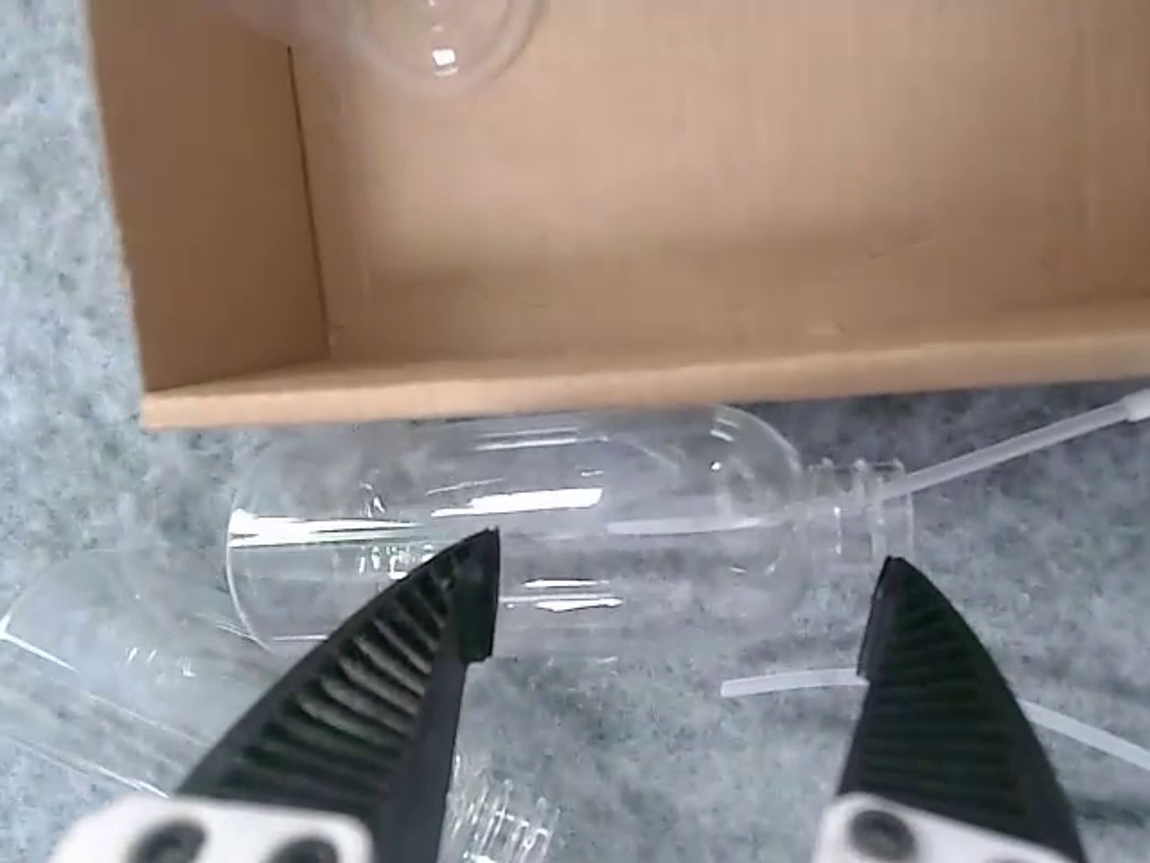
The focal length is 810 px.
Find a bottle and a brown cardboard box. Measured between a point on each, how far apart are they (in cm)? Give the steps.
Bottle: at (656, 534), depth ≈ 16.4 cm
Brown cardboard box: at (732, 198), depth ≈ 15.4 cm
Gap in the image plane ≈ 6.6 cm
Depth gap = 16.4 - 15.4 = 1.0 cm
Straight-line distance = √(gap in the image plane² + depth gap²) = √(6.6² + 1.0²) = 6.7 cm
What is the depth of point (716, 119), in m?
0.153
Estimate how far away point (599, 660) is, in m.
0.168
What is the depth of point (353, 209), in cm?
17.3
